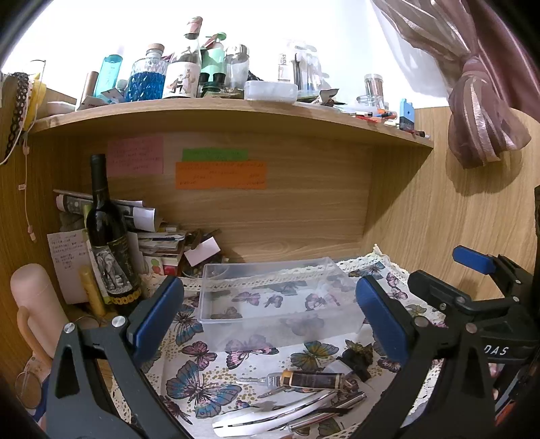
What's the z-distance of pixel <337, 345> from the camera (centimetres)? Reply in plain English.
Roughly 27.7 centimeters from the viewpoint.
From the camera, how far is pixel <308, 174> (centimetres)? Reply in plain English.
Around 50.7 centimeters.
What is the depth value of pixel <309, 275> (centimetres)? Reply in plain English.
Depth: 48.6 centimeters.
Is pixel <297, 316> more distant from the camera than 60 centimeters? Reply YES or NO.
NO
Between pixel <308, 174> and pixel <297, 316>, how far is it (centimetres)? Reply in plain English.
About 35.2 centimeters, straight-line.
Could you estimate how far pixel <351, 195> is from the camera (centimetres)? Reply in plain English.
Somewhere near 55.8 centimeters.
